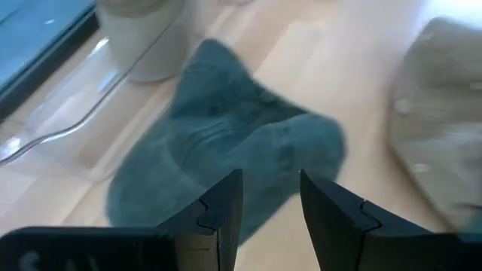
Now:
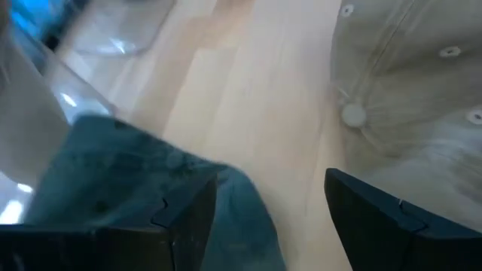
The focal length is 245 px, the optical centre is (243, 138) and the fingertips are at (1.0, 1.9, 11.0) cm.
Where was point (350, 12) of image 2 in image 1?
[428, 38]
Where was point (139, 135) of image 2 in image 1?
[245, 70]
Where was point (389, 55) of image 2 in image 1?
[440, 77]
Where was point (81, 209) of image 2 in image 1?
[203, 108]
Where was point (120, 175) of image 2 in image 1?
[227, 94]
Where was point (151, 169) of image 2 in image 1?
[243, 99]
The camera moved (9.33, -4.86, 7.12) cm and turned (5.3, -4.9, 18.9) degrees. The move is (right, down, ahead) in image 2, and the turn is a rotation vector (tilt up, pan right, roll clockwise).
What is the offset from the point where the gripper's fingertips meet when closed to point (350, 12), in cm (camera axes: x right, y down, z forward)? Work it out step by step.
In image 1: (428, 38)
Lens distortion: small
With the camera's turn undone = (428, 38) rotated by (-5.3, 4.9, -18.9) degrees = (413, 0)
Disparity in x = 413 − 350 = 63 px
Pixels from centre = 413 − 243 = 170 px
Depth = (focal length × move right − pixels from centre × move ahead) / disparity = (245 × 9.33 − 170 × 7.12) / 63 = (2285.85 − 1210.4) / 63 = 1075.45 / 63 = 17.1 cm
Right of the camera ≈ 7.6 cm
Down from the camera ≈ -8.9 cm
Offset = (right, down, depth) − fingertips = (7.6, -8.9, 17.1) − (1.0, 1.9, 11.0) = (6.6, -10.8, 6.1) cm
If I closed now, would that point be between the fingertips? no
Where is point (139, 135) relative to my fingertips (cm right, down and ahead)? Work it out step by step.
In image 1: (245, 70)
Lens distortion: small
With the camera's turn undone = (245, 70) rotated by (-5.3, 4.9, -18.9) degrees = (247, 93)
Disparity in x = 247 − 139 = 108 px
Pixels from centre = 247 − 243 = 4 px
Depth = (focal length × move right − pixels from centre × move ahead) / disparity = (245 × 9.33 − 4 × 7.12) / 108 = (2285.85 − 28.48) / 108 = 2257.37 / 108 = 20.9 cm
Right of the camera = (x − centre x) × depth / focal length = (139 − 243) × 20.9 / 245 = -8.9 cm
Down from the camera = (y − centre y) × depth / focal length = (135 − 138) × 20.9 / 245 = -0.3 cm
Offset = (right, down, depth) − fingertips = (-8.9, -0.3, 20.9) − (1.0, 1.9, 11.0) = (-9.9, -2.2, 9.9) cm
If I closed now, would that point be between the fingertips? no
